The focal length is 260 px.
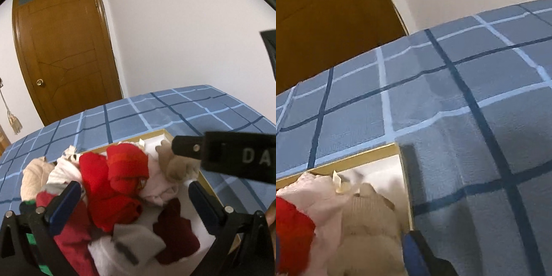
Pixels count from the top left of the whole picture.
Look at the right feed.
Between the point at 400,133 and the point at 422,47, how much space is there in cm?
21.0

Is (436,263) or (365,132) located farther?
(365,132)

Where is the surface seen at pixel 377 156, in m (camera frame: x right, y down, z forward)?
(-0.034, 0.018, 0.244)

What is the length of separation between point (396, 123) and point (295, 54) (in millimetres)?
1074

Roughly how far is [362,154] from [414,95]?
12.6 cm

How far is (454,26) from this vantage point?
45.7cm

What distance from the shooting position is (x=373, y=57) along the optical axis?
46.7cm

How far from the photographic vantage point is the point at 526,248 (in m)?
0.163

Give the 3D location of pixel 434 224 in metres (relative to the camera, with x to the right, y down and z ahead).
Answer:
(0.019, 0.069, 0.201)

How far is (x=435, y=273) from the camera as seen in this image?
0.082 m

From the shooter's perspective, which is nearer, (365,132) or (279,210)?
(279,210)

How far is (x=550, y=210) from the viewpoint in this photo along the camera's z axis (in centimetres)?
17.7

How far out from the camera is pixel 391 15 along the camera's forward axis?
127.0cm

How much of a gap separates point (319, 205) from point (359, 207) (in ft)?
0.174

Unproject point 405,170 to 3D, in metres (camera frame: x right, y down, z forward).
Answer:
(-0.007, 0.029, 0.232)

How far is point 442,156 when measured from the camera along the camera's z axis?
24.9cm

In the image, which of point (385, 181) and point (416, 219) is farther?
point (385, 181)

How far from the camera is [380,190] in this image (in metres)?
0.232

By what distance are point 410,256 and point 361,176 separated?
0.507 ft

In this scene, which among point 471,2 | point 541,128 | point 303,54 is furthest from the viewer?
point 303,54

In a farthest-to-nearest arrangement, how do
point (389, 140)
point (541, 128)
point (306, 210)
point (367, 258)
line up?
point (389, 140), point (541, 128), point (306, 210), point (367, 258)

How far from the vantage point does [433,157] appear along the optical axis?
0.252m

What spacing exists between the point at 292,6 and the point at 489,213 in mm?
1229
